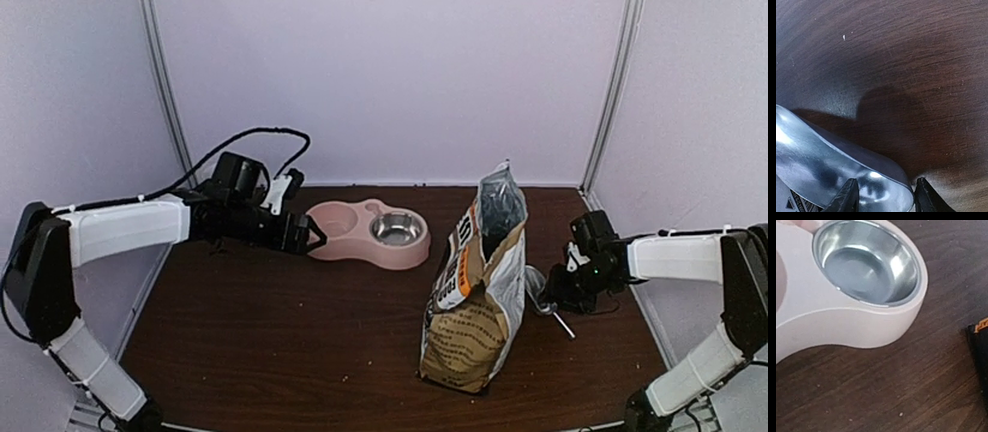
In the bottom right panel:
Q: Which is the more distant of the point at x=987, y=238 and the point at x=941, y=414?
A: point at x=987, y=238
Q: what depth is the point at x=922, y=268 at
Report lengths in centimeters. Just the number.
A: 31
Q: Is the camera more than 40 centimetres away from the point at x=838, y=419?
A: No.
Q: How much distance separates the camera from the point at x=899, y=423? Report lengths in centimeters. Just the number.
A: 27
Q: distance from the point at x=922, y=268 to the point at x=899, y=423? Report lengths in centimeters. Just the number.
A: 17
Q: What's the camera's distance to the point at x=844, y=334? Report lengths in centimeters. Just the number.
A: 26
